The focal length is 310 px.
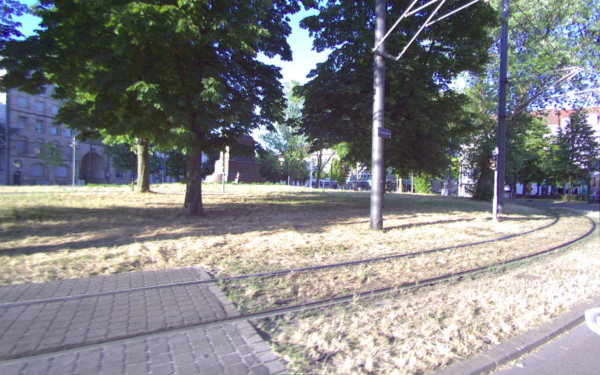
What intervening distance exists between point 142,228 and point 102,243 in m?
1.29

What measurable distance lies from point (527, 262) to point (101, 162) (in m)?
87.4

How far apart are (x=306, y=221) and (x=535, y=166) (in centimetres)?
5934

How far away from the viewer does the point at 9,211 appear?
848 cm

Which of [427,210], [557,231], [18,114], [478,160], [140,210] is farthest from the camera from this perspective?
[18,114]

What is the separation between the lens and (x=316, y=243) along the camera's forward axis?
7228 millimetres

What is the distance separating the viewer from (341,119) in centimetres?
1118

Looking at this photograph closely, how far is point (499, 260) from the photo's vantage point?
6235mm

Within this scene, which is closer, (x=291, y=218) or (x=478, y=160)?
(x=291, y=218)

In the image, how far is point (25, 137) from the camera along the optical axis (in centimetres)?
5814

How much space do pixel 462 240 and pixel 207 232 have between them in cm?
709

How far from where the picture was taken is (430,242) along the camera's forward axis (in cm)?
842

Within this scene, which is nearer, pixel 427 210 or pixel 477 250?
pixel 477 250

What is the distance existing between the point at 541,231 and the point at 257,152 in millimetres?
10143

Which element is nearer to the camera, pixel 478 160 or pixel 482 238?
pixel 482 238

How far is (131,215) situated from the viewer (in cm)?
888

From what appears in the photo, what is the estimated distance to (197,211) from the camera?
962cm

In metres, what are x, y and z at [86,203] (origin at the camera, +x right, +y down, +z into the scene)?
(-7.63, 0.48, 10.86)

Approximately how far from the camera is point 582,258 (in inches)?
256

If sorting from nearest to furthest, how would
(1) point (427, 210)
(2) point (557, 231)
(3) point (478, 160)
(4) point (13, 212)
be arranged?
1. (4) point (13, 212)
2. (2) point (557, 231)
3. (1) point (427, 210)
4. (3) point (478, 160)

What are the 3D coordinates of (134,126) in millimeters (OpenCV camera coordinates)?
(-4327, -1575, 7955)

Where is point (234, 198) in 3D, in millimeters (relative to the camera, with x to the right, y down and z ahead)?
(-3456, 426, 15595)

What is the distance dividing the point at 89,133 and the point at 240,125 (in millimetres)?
4389
